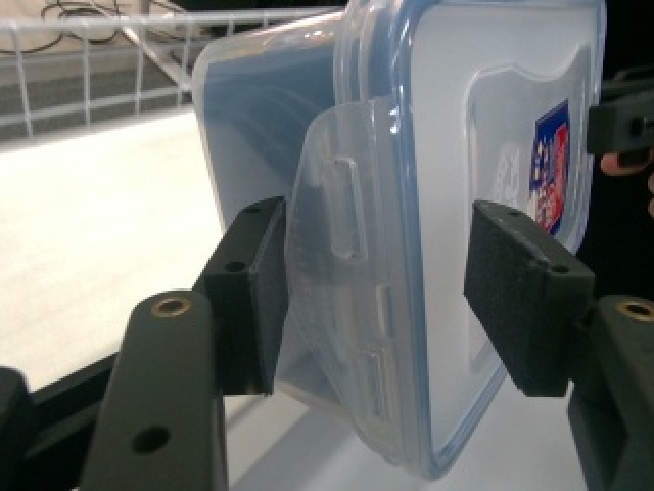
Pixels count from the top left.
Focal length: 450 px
farther target (the spot at pixel [397, 234], the spot at pixel [624, 373]) = the spot at pixel [397, 234]
how much farther the spot at pixel [646, 129] is than the spot at pixel [346, 136] = 9.1cm
the spot at pixel [223, 95] or the spot at pixel [434, 33] in front = the spot at pixel [434, 33]
